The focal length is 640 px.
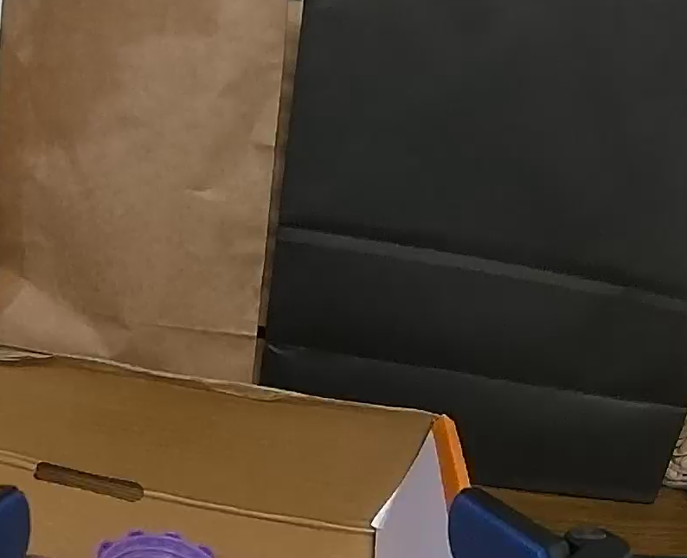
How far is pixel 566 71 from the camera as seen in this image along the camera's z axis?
0.303 metres

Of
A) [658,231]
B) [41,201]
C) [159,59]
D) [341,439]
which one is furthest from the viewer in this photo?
[41,201]

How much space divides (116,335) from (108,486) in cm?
11.6

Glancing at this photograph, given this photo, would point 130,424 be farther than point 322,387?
No

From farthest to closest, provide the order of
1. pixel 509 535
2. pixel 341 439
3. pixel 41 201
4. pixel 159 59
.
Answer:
pixel 41 201
pixel 159 59
pixel 341 439
pixel 509 535

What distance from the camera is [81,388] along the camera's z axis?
281 mm

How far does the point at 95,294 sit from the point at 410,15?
0.249 meters

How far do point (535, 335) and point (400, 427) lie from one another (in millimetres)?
104

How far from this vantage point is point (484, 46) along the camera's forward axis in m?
0.304

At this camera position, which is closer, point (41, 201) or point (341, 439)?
point (341, 439)

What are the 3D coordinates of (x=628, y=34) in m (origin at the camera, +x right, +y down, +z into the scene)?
(0.151, -0.128, 0.294)

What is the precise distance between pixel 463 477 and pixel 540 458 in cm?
14.3

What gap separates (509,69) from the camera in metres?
0.306

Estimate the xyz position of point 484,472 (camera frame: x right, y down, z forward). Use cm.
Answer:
(8.4, 10.9, 35.3)

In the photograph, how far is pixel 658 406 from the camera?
0.338 m

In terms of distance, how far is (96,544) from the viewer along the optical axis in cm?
25.3

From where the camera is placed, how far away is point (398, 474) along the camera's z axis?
283 mm

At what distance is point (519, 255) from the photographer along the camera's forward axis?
32.6cm

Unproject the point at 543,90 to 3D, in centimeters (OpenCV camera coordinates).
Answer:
(10.3, -9.6, 30.6)

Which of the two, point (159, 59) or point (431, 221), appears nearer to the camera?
point (431, 221)

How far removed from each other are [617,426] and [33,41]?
0.437 m

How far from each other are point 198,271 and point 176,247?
1.9cm

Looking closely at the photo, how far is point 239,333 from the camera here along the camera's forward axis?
378mm
